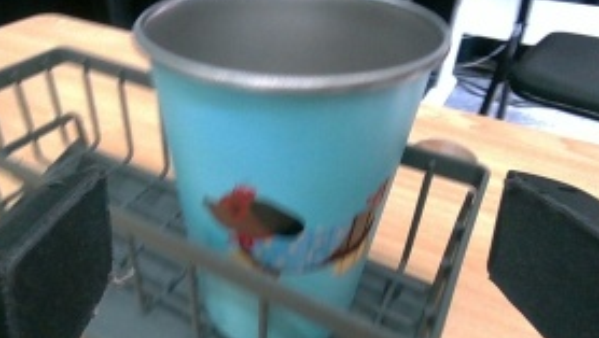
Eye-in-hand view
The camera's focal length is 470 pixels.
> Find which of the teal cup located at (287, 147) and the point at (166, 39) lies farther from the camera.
The point at (166, 39).
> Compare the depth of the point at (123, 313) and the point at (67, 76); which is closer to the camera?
The point at (123, 313).
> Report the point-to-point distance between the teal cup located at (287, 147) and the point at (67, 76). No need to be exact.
Around 42 centimetres.
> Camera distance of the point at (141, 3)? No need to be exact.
Around 149 centimetres.
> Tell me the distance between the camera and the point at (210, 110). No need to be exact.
Around 11 centimetres.
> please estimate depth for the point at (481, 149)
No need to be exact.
Around 39 centimetres.
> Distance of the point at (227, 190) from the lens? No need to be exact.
Around 13 centimetres.
